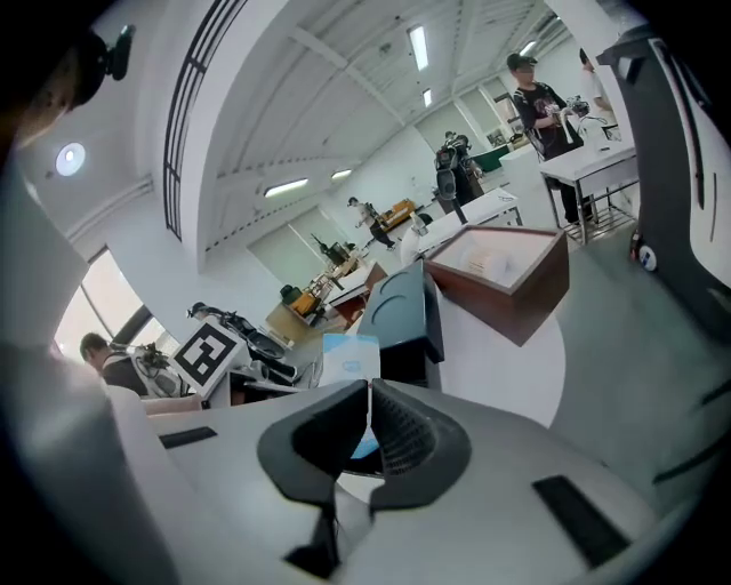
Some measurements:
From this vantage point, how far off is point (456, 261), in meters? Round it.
0.3 m
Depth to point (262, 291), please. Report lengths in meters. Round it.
3.8 m
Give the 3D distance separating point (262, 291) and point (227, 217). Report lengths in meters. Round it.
1.8 m
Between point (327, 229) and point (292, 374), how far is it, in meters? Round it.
5.5 m
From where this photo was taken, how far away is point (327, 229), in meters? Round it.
6.2 m
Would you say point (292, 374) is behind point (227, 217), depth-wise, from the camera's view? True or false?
False
